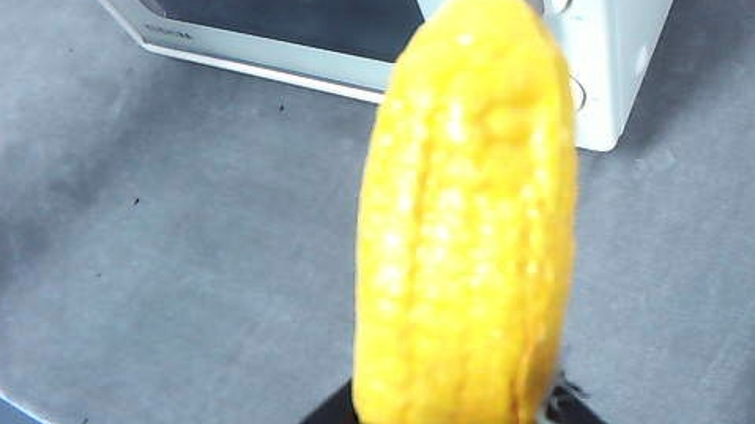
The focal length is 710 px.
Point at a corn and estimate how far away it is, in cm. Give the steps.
Pixel: (467, 193)
Opposite edges: (356, 310), (562, 318)
Size in pixels = sqrt((562 - 356)^2 + (318 - 310)^2) = 206 px
Physical size ≈ 3.1 cm
Distance = focal length * physical size / size in pixels = 710 * 3.1 / 206 = 10.7 cm
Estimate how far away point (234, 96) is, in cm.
53.8
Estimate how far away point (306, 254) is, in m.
0.47
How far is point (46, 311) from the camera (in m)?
0.49
